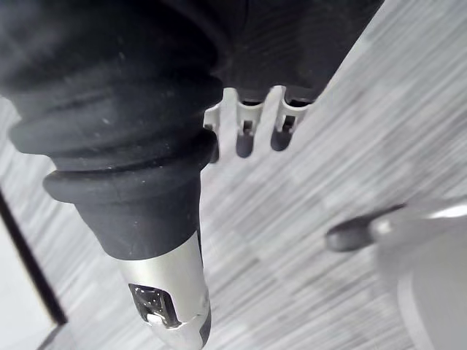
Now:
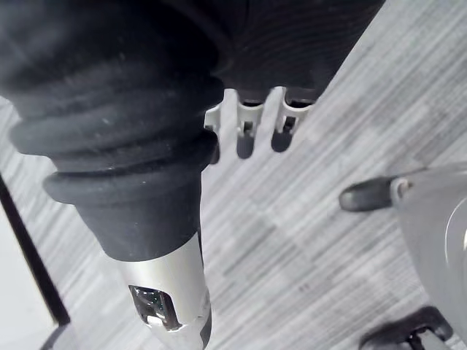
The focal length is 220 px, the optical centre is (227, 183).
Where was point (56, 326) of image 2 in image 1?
[54, 326]
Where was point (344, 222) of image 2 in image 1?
[324, 262]
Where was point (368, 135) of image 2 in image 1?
[353, 181]
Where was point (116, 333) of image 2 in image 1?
[110, 337]
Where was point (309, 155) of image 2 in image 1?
[295, 194]
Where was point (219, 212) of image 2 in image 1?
[205, 238]
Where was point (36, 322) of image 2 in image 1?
[35, 326]
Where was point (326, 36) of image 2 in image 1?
on the gripper
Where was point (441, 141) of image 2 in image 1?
[424, 196]
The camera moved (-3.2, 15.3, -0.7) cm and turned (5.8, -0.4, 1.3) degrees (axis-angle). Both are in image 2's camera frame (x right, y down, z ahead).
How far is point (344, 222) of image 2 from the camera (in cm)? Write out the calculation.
In image 1: (324, 262)
Lens distortion: small
With the camera's turn undone = (324, 262) rotated by (-5.8, 0.4, -1.3) degrees = (332, 286)
Disparity in y = 286 - 222 = 64 px
Pixels from centre = 286 - 183 = 103 px
Depth = (focal length * move down - pixels from centre * move ahead) / disparity = (220 * 15.3 - 103 * (-0.7)) / 64 = (3366 - (-72.1)) / 64 = 3438.1 / 64 = 53.7 cm
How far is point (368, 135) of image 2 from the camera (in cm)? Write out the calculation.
In image 1: (353, 181)
Lens distortion: small
With the camera's turn undone = (353, 181) rotated by (-5.8, 0.4, -1.3) degrees = (356, 200)
Disparity in y = 200 - 135 = 65 px
Pixels from centre = 200 - 183 = 17 px
Depth = (focal length * move down - pixels from centre * move ahead) / disparity = (220 * 15.3 - 17 * (-0.7)) / 65 = (3366 - (-11.9)) / 65 = 3377.9 / 65 = 52.0 cm
